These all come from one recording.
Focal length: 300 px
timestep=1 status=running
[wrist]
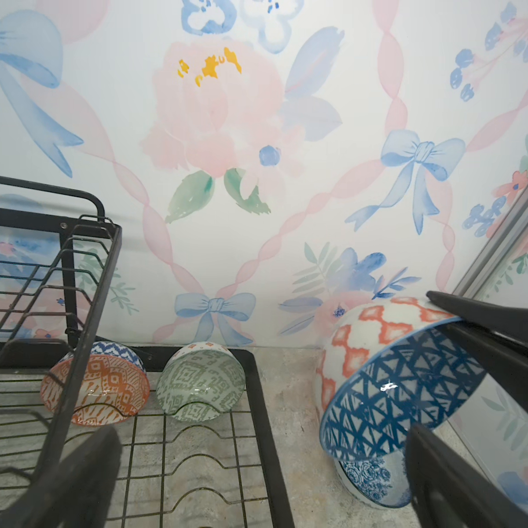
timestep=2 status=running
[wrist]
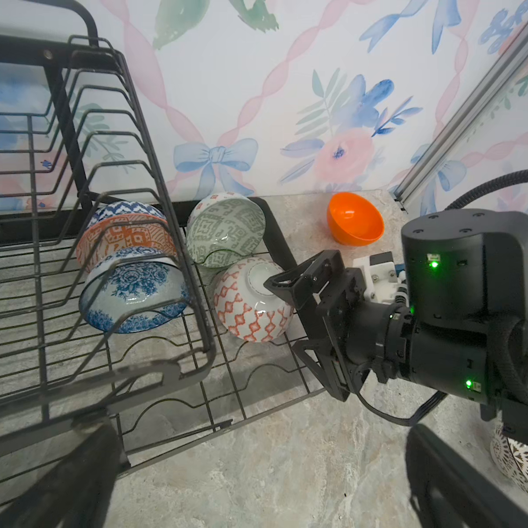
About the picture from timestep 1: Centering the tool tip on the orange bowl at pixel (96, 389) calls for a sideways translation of 22.1 cm to the left.
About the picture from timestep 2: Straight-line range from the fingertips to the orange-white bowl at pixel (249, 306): 27.4 cm.
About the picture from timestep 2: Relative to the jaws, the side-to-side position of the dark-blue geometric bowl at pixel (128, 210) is 14.4 cm to the left.
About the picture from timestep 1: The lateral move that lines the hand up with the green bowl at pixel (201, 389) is 8.8 cm to the left.
